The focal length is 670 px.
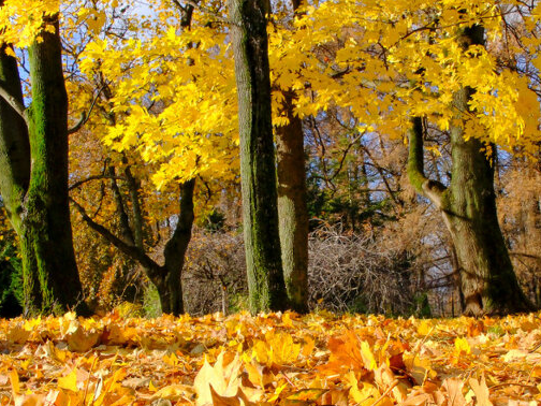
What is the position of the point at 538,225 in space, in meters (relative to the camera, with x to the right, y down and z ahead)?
(9.13, 0.76, 22.00)

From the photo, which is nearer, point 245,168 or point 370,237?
point 245,168

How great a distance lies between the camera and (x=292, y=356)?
2092 millimetres

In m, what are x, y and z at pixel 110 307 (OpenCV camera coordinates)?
(-4.23, 2.82, 18.04)

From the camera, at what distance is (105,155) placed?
1701 centimetres

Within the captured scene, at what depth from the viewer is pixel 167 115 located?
27.5 ft

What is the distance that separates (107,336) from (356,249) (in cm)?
1401

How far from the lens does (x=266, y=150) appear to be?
6.13m

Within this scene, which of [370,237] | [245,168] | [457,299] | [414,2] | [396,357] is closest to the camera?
[396,357]

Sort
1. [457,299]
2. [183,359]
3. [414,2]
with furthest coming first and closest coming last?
1. [457,299]
2. [414,2]
3. [183,359]

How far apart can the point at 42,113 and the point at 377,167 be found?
1356cm

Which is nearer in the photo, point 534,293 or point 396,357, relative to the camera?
point 396,357

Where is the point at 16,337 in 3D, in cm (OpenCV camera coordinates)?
(-138, 75, 374)

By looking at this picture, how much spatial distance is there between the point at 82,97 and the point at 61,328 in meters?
11.7

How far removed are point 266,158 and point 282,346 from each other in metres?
4.12

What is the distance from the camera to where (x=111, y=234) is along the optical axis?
11.8m

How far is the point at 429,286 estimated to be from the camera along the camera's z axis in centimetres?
2252

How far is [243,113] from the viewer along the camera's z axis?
6.14 meters

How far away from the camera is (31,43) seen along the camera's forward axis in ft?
26.1

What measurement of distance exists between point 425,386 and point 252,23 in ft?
17.8

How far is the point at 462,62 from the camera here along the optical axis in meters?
7.81

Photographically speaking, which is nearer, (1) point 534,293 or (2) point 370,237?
(2) point 370,237

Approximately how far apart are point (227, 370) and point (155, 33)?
10661mm
